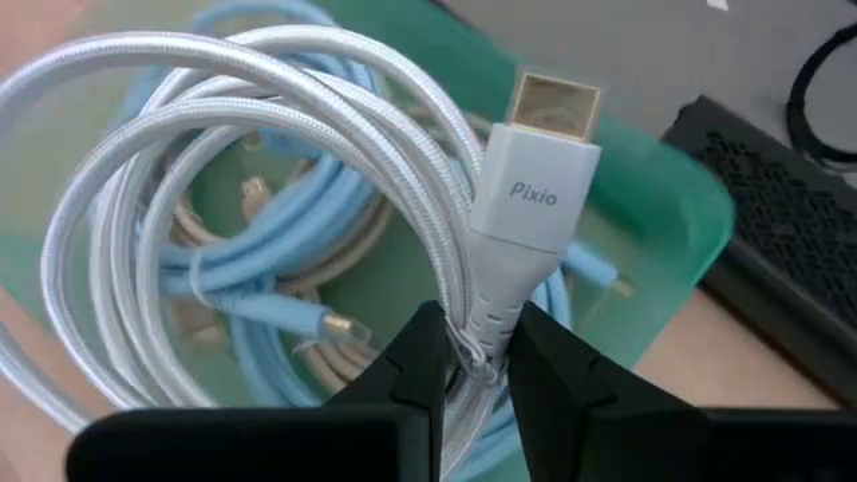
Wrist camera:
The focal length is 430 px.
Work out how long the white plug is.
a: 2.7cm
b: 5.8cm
b
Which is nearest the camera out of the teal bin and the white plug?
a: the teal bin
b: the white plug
b
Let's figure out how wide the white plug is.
2.0cm
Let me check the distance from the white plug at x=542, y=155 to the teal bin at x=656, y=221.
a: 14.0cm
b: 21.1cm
a
